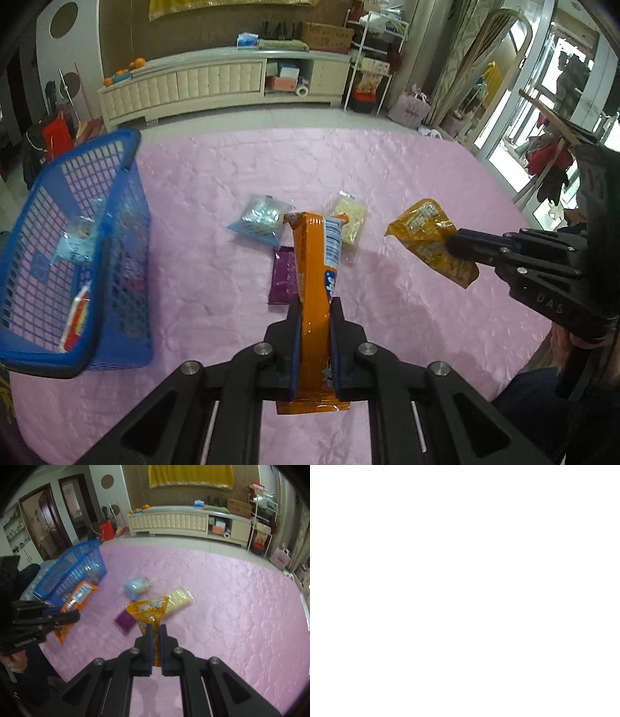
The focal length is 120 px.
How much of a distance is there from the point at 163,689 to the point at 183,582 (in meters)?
0.28

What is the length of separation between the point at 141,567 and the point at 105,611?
19.4 cm

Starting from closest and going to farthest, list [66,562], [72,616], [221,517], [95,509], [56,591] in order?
[72,616], [56,591], [66,562], [221,517], [95,509]

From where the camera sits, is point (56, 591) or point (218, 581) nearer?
point (56, 591)

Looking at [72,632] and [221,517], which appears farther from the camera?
[221,517]

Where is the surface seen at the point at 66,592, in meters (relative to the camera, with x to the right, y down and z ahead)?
(-0.235, -0.011, 0.248)

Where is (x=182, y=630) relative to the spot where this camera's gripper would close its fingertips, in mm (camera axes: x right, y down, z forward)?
(57, 37, 113)

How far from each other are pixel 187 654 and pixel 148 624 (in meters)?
0.05

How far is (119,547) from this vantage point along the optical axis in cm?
54.5

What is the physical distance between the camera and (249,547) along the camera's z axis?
1.08 metres

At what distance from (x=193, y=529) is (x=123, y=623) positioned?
1.52 metres

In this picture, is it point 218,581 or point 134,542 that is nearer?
point 218,581

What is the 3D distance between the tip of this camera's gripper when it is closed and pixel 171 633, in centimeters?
12.5

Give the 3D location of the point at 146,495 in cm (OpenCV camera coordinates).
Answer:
(-13.4, -158.9, 137.1)

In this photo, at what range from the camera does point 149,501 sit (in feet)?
4.73

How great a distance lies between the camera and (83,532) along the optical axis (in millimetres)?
2775

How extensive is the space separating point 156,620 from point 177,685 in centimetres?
15.8

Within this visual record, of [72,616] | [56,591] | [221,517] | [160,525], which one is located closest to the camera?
[72,616]

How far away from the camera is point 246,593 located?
27.1 centimetres

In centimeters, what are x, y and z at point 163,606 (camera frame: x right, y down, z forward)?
(0.8, 1.0, 12.2)

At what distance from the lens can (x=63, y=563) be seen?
34.2 cm

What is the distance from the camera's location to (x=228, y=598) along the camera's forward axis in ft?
0.90

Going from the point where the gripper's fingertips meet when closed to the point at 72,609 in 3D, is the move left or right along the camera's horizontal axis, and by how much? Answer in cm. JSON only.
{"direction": "left", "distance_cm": 11.6}

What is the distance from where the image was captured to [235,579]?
31.0 centimetres

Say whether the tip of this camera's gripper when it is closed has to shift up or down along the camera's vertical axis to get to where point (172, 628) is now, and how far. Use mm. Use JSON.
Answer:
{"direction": "down", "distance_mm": 34}

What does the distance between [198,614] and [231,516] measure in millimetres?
1445

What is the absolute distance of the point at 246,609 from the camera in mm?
242
